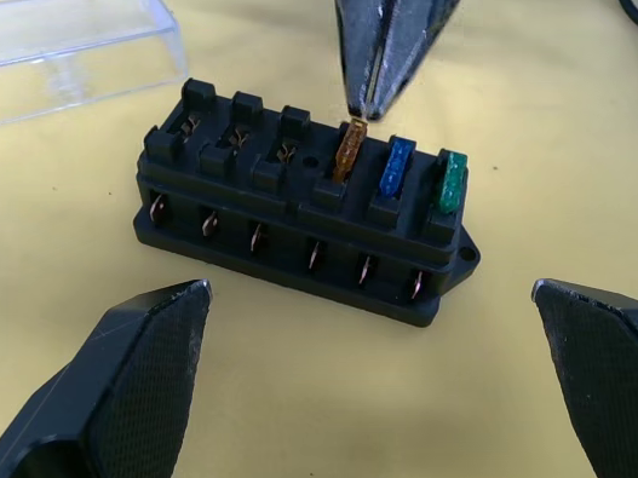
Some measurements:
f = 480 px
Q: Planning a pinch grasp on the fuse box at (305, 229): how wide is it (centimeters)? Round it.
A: 5
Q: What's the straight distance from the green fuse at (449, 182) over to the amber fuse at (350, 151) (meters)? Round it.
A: 0.03
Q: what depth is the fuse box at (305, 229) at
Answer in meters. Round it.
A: 0.13
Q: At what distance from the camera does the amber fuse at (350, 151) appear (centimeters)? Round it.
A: 13
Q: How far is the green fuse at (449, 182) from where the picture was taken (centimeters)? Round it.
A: 13
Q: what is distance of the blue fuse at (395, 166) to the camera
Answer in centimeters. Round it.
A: 13
